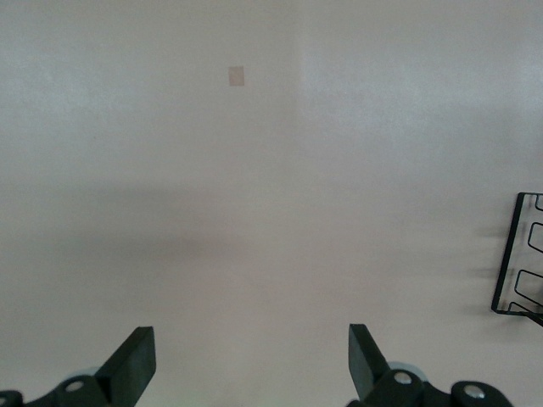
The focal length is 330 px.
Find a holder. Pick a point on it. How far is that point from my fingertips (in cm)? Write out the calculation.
Where the fingertips would meet: pixel (253, 331), depth ~ 16.4 cm
Holder: pixel (519, 259), depth ~ 58.7 cm
Ahead = object depth - fingertip depth = 58.7 - 16.4 = 42.3 cm
Right of the fingertips ~ 45.3 cm
Down from the fingertips ~ 3.1 cm
Distance = sqrt(ahead**2 + right**2 + down**2) = sqrt(42.3**2 + 45.3**2 + 3.1**2) = 62.1 cm
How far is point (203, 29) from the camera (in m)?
0.504
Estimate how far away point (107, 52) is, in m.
0.509
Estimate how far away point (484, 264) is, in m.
0.591
